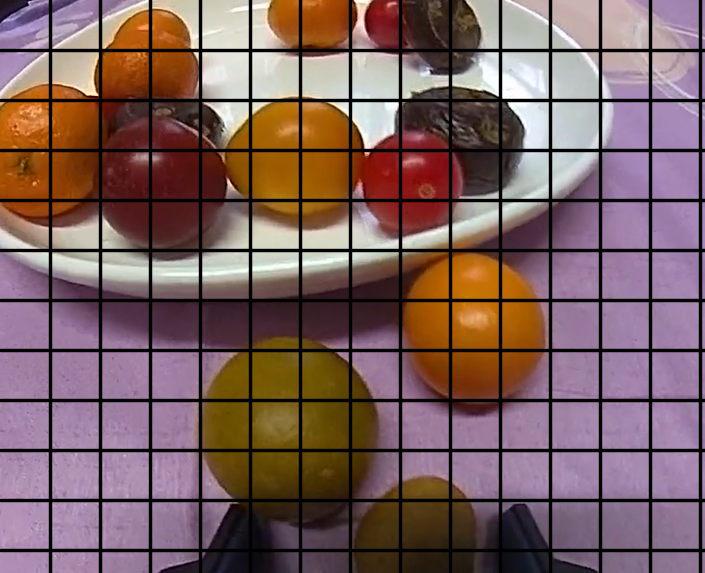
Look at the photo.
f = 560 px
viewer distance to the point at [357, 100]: 0.230 meters
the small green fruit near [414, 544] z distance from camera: 0.095 meters
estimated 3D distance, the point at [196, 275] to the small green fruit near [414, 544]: 0.073 meters
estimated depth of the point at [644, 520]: 0.114 meters
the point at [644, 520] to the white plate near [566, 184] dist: 0.090 meters
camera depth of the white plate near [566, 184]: 0.141 meters
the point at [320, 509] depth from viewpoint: 0.104 meters
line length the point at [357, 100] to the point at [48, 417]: 0.171 meters
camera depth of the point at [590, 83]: 0.194 meters
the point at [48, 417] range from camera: 0.136 meters
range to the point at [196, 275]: 0.120 meters
